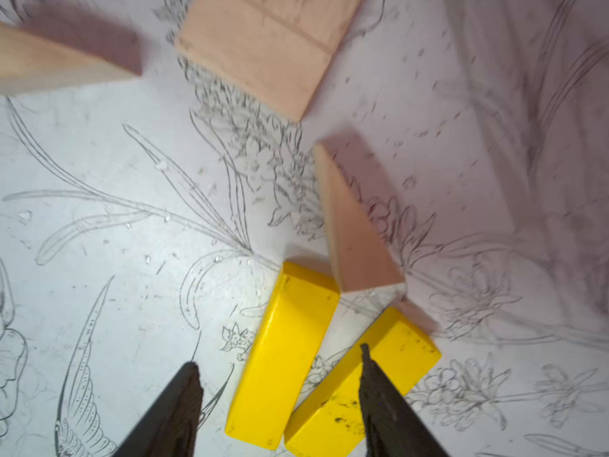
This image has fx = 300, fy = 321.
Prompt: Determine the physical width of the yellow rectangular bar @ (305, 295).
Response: 3.1 centimeters

